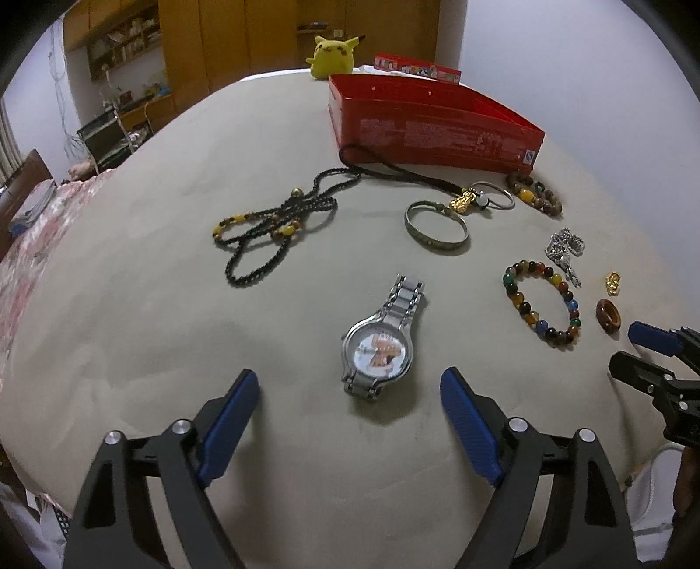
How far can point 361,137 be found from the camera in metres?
0.222

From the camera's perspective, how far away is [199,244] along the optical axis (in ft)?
0.558

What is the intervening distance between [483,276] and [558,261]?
0.088 metres

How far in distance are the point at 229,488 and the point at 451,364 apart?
0.395 ft

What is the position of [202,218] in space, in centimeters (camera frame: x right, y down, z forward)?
(-12.0, -6.4, 18.8)

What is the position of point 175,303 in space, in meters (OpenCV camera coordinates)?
(-0.108, 0.003, 0.141)

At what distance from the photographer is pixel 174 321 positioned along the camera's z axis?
0.439ft

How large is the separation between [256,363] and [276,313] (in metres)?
0.030

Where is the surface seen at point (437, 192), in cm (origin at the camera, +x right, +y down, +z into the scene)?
(7.6, -9.2, 21.3)

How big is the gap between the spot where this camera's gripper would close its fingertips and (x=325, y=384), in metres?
0.017

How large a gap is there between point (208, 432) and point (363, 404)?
0.068 metres

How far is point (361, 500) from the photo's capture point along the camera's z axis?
88mm

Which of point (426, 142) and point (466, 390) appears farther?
point (426, 142)

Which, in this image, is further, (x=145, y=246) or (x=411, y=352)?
(x=145, y=246)

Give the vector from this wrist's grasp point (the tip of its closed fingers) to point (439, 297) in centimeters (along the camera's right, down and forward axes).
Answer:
(5.1, -3.5, 1.7)

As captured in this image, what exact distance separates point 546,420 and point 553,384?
23 millimetres

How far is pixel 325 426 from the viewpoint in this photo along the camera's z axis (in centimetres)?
10.7

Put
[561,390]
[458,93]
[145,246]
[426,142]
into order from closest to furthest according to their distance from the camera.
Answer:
[561,390] → [145,246] → [426,142] → [458,93]

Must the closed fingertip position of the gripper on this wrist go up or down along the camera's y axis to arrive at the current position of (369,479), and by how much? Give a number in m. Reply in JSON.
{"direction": "down", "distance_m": 0.041}

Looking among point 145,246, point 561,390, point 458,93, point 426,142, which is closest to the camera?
point 561,390

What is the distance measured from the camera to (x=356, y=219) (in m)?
0.185

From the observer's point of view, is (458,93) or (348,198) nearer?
(348,198)

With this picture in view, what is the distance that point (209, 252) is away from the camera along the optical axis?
0.165 meters

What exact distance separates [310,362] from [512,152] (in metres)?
0.308

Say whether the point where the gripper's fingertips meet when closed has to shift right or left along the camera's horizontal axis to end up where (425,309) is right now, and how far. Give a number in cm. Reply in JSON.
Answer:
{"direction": "right", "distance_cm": 4.1}

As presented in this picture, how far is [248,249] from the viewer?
16.6 cm

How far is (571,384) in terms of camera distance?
0.112 m
